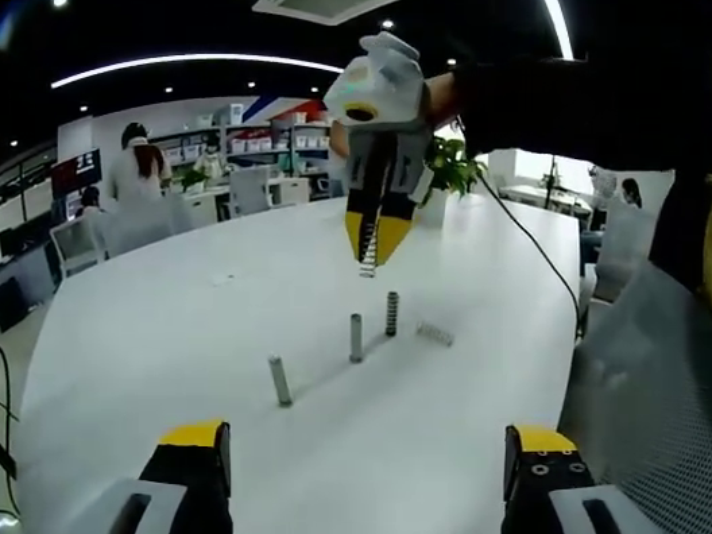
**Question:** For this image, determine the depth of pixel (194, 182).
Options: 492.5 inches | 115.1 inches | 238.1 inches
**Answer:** 115.1 inches

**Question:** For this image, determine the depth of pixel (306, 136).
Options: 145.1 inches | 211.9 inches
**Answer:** 211.9 inches

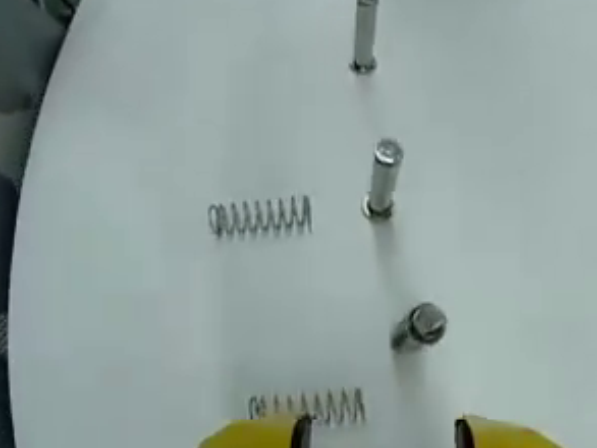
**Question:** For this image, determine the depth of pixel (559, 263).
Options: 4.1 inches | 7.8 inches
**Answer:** 7.8 inches

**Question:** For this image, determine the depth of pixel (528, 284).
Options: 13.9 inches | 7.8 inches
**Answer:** 7.8 inches

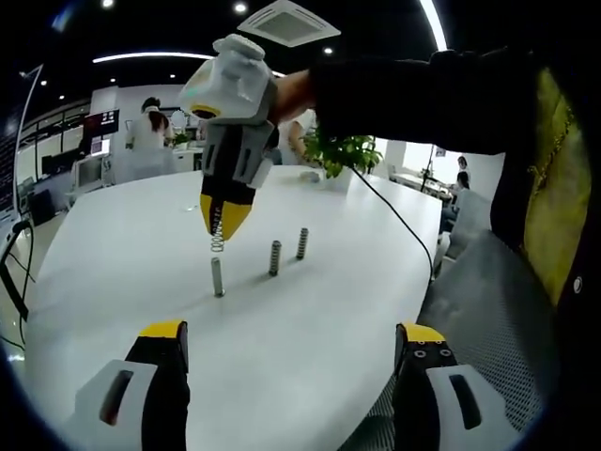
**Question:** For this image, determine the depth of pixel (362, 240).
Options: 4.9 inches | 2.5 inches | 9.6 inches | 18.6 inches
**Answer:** 18.6 inches

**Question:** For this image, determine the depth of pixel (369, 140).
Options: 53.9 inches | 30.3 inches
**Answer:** 30.3 inches

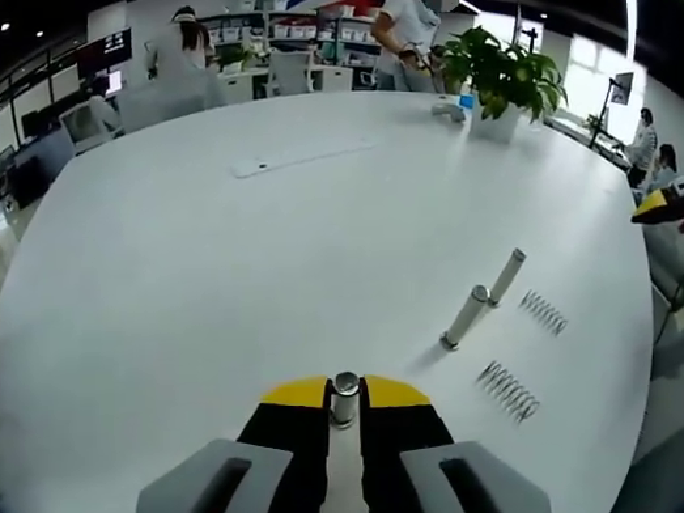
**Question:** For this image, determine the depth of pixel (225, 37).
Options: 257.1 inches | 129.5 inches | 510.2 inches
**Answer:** 129.5 inches

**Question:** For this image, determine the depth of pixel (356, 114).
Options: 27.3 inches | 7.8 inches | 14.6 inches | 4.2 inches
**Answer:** 27.3 inches

